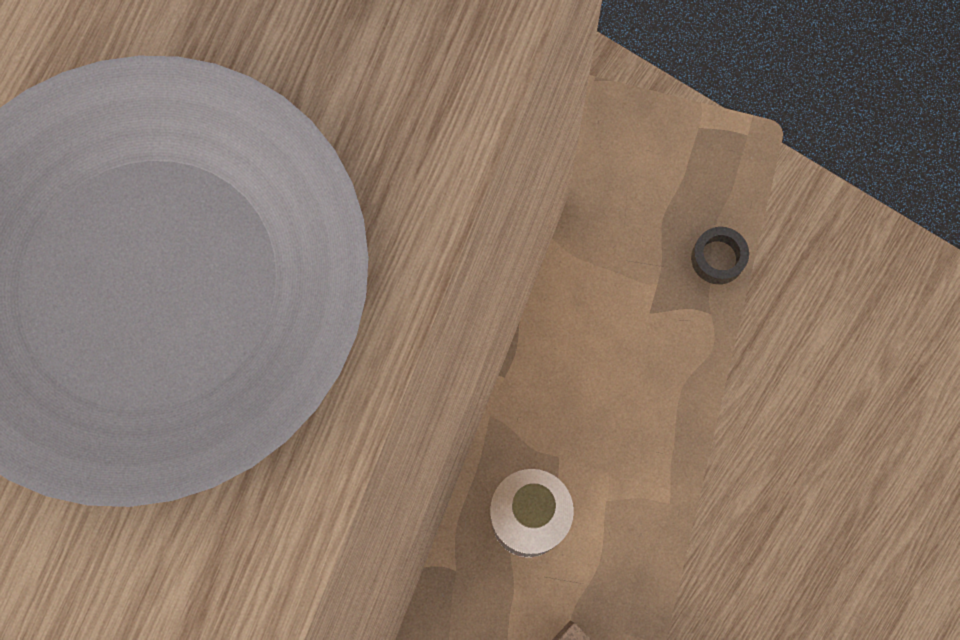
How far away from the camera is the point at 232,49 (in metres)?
0.510

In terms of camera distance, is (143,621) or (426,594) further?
(426,594)

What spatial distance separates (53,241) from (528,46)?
0.744 ft

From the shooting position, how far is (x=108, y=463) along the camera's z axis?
453 millimetres

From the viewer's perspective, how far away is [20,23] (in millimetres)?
515

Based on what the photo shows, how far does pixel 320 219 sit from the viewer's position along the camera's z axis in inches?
18.70

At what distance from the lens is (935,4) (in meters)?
1.759

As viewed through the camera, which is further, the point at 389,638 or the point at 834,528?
the point at 834,528

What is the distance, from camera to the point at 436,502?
2.710 feet

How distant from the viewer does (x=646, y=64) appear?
103.8 cm

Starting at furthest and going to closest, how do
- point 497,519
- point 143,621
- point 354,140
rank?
point 497,519, point 354,140, point 143,621

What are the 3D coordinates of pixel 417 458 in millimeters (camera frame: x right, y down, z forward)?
(-34, 75, 605)

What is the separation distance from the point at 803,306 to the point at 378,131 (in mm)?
588

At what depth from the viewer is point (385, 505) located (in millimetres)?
545

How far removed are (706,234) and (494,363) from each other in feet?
0.775

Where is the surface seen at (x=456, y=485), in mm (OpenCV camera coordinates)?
(-20, 140, 951)

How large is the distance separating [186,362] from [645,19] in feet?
4.699
